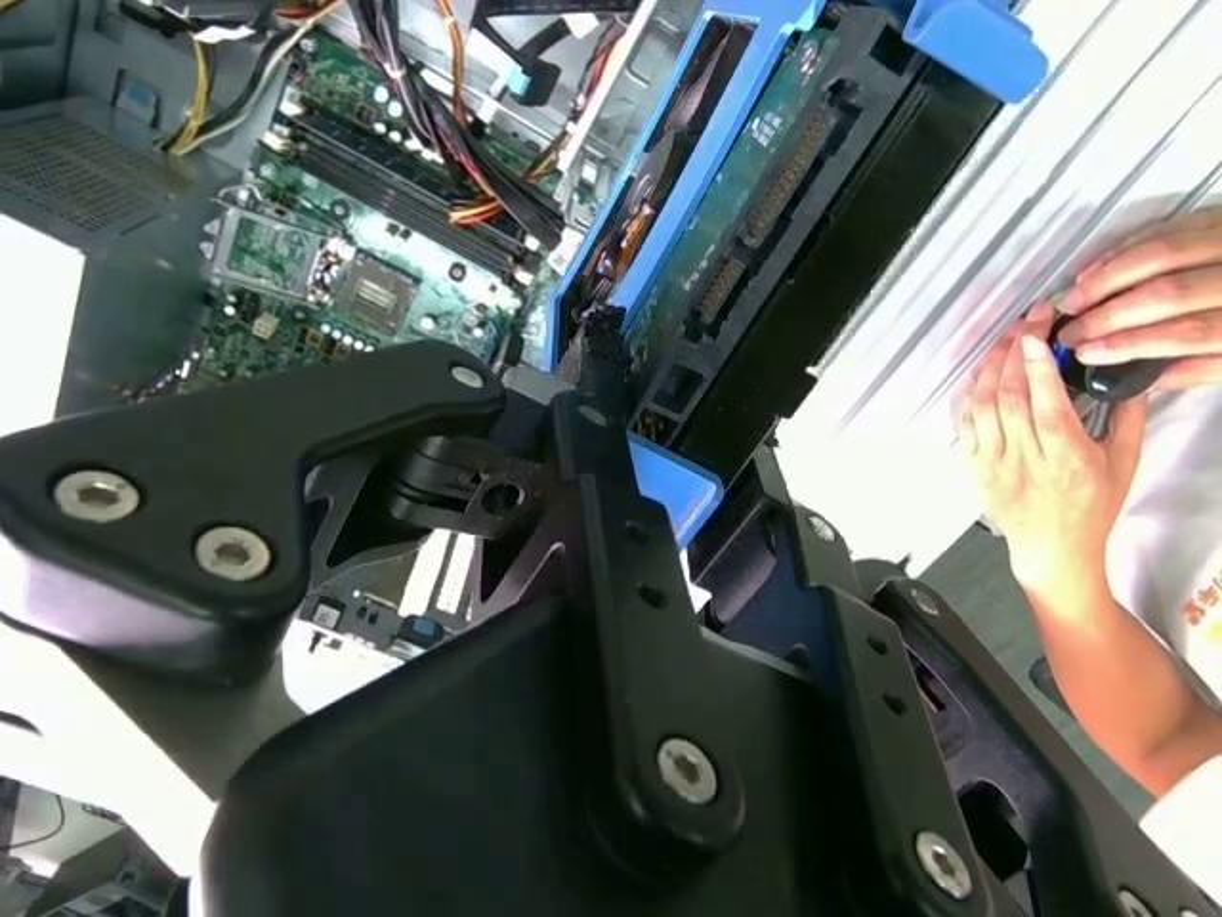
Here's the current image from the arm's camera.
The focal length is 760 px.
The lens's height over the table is 0.455 meters.
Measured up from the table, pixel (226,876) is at 0.428 meters.
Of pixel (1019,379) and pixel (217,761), pixel (217,761) is higher.
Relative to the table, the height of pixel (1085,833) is 0.406 meters.
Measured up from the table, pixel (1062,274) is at 0.000 meters.
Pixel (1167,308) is 0.064 meters above the table.
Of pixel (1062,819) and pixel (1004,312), pixel (1062,819) is higher.
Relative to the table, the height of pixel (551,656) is 0.401 meters.
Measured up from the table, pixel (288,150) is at 0.026 meters.
